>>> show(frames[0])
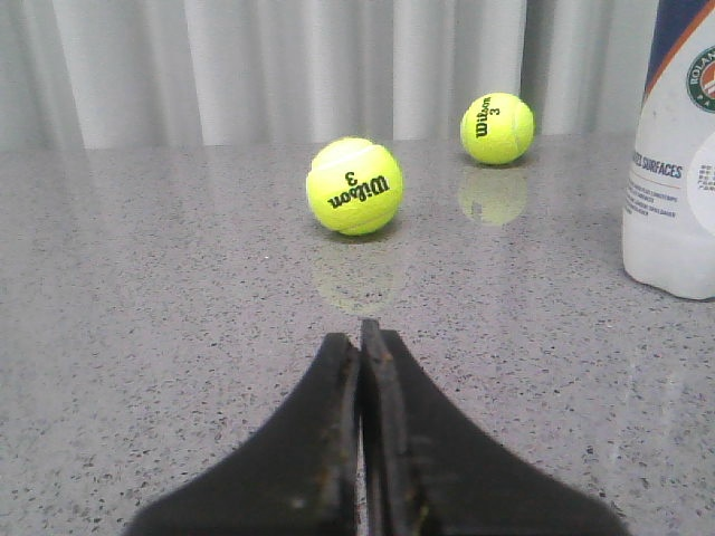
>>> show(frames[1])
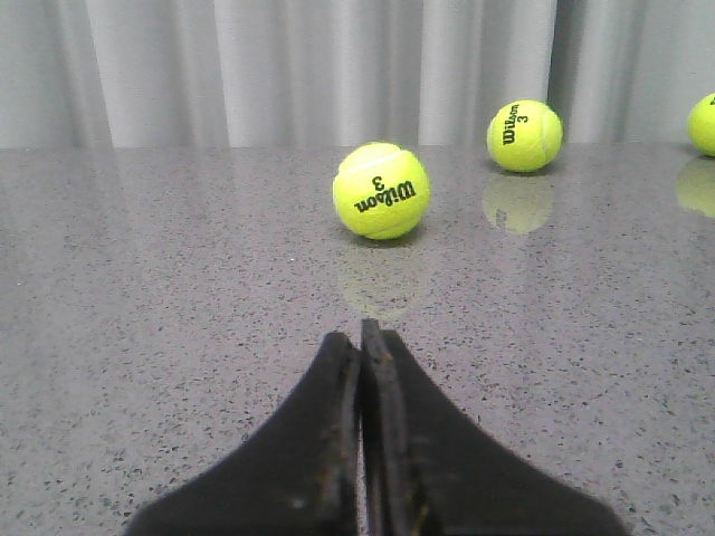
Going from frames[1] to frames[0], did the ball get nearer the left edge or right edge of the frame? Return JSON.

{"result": "right edge"}

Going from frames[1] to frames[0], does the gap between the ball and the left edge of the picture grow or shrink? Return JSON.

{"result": "grow"}

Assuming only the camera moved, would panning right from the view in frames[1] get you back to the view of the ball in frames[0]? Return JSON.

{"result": "no"}

